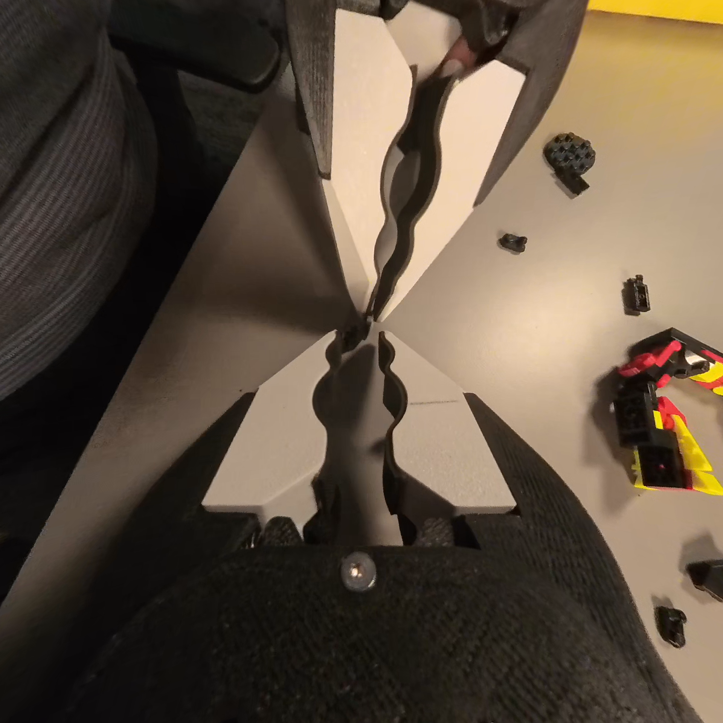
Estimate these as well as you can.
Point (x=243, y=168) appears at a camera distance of 183 mm.
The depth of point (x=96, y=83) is 172 mm.
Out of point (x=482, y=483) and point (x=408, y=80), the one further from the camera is point (x=408, y=80).
